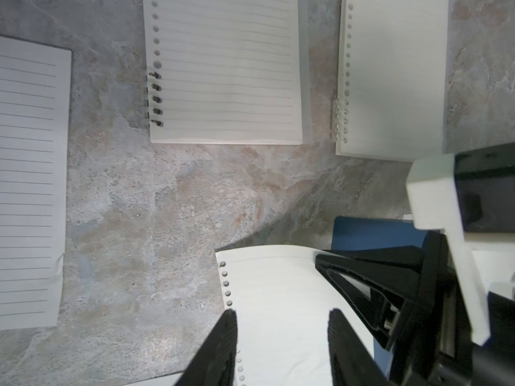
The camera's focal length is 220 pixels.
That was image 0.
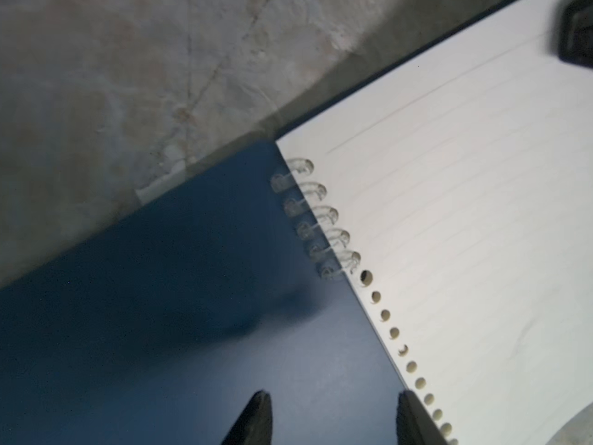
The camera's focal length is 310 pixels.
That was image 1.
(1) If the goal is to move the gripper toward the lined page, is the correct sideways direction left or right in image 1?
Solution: right
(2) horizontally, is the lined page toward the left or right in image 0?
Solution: left
